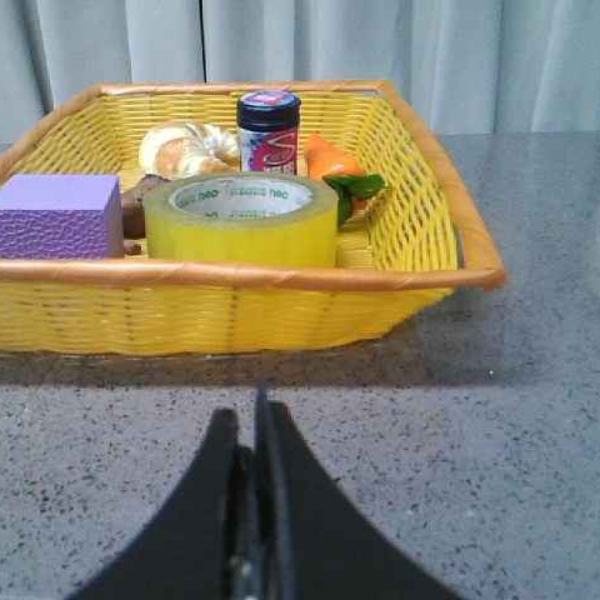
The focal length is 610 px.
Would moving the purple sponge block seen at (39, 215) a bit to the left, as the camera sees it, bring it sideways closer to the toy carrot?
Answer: no
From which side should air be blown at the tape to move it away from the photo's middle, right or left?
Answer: right
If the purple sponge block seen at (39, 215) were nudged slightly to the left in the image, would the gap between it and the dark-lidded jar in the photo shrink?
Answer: no
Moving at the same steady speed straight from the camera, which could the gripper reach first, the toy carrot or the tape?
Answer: the tape
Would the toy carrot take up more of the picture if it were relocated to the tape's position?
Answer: yes
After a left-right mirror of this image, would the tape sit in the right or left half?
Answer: right
